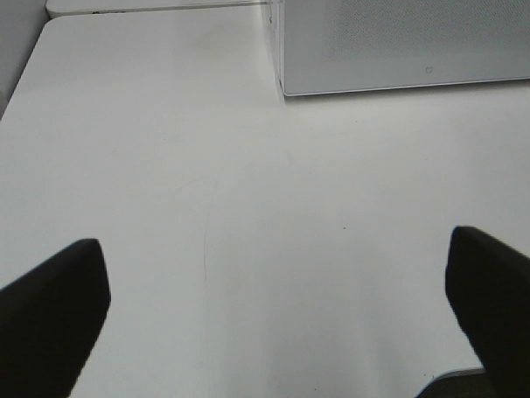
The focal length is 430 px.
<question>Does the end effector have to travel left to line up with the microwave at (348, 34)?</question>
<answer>no</answer>
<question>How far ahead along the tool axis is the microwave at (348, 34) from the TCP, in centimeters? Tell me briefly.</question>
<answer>38.6 centimeters from the fingertips.</answer>
